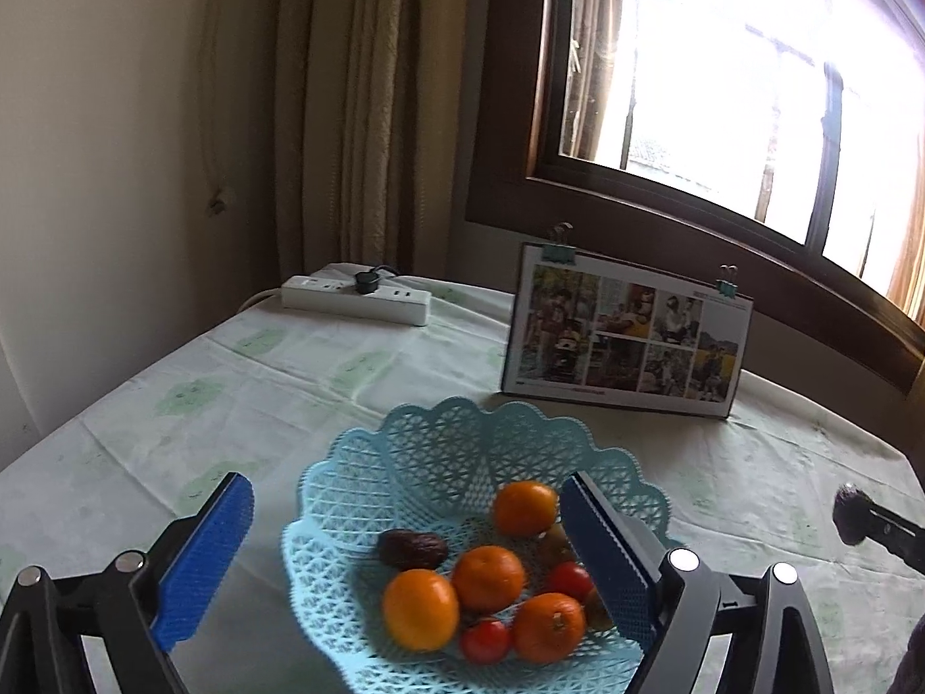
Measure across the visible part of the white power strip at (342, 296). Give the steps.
Actual size ≈ 19.0 cm
Opposite edges: (281, 288), (429, 309)
Size in the image = √((429 − 281)² + (309 − 288)²) = 149 px
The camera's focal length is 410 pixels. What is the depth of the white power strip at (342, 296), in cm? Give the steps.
Depth = focal length × actual size / size in the image = 410 × 19.0 / 149 = 52.3 cm
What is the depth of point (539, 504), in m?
0.22
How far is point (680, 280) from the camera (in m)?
0.34
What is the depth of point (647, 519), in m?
0.20
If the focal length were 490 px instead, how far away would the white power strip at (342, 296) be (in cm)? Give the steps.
Depth = focal length × actual size / size in the image = 490 × 19.0 / 149 = 62.5 cm
